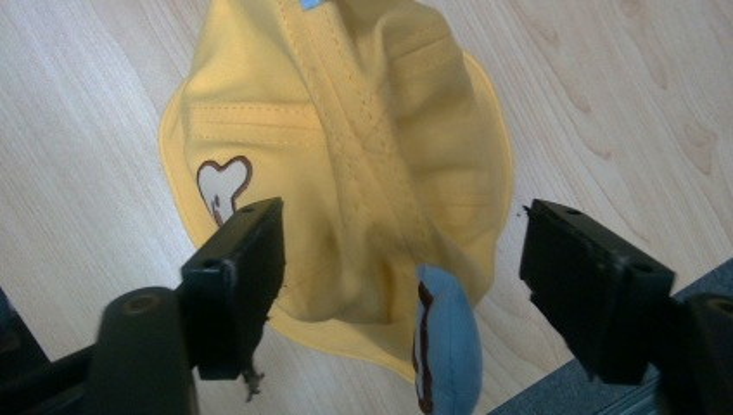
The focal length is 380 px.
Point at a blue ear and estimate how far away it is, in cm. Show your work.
Position in the image: (445, 351)
Endpoints: (415, 340), (479, 340)
Apparent span = 479 − 415 = 64 px
Real span ≈ 1.5 cm
Distance from the camera = focal length × real span ÷ apparent span = 380 × 1.5 ÷ 64 = 8.9 cm
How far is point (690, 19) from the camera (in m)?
0.250
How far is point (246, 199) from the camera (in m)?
0.135
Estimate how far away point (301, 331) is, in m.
0.220
